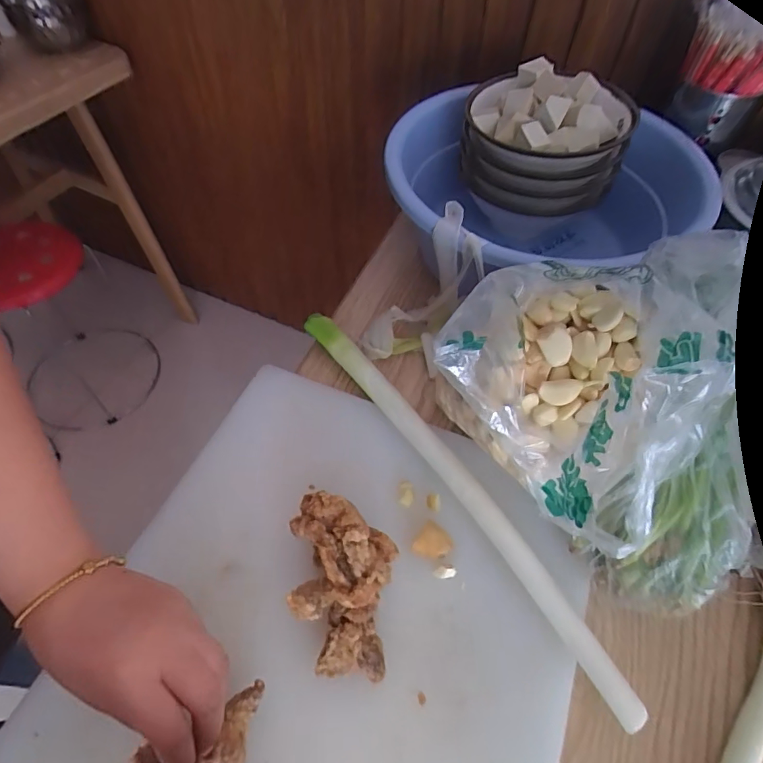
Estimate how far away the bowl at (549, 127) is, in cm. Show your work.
Edges: (463, 120), (639, 120)
True size ≈ 20.7 cm
Size in pixels = 639 − 463 = 176 px
Focal length ≈ 490 px
Depth = focal length × true size / size in pixels = 490 × 20.7 / 176 = 57.6 cm
